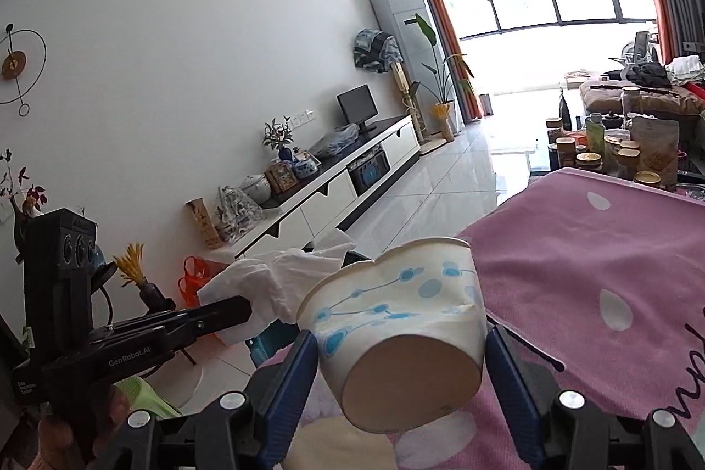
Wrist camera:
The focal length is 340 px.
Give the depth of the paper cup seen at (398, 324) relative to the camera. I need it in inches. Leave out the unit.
4.1
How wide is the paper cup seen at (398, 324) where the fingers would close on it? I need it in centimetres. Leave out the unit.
6.1
